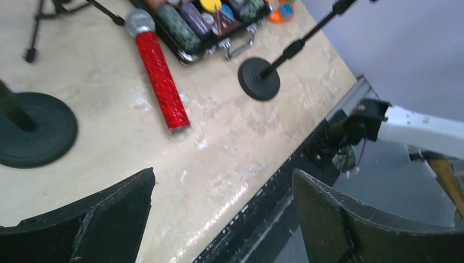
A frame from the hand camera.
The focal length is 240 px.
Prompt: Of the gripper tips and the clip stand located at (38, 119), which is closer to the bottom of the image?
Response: the gripper tips

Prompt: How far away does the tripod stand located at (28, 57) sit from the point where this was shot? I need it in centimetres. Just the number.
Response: 34.6

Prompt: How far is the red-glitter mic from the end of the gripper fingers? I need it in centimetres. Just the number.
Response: 37.6

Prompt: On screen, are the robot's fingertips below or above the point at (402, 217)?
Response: above

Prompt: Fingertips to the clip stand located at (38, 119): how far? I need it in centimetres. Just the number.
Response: 32.6

